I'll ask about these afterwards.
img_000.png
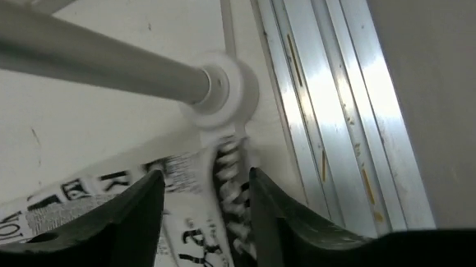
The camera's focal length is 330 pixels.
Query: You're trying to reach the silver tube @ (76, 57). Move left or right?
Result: Pretty sure it's left.
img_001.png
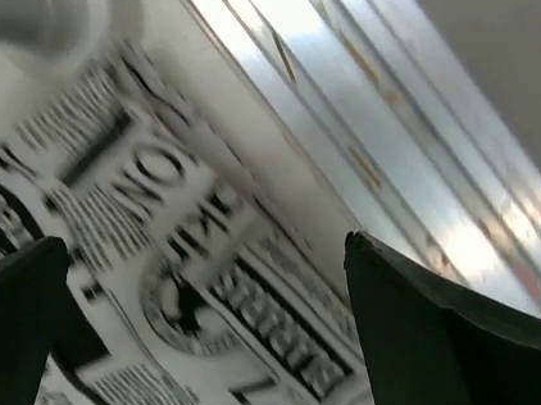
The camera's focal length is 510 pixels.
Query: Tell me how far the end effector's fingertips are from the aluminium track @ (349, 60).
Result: About 12.2 cm.
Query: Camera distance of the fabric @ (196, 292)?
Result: It's roughly 19.7 cm from the lens.
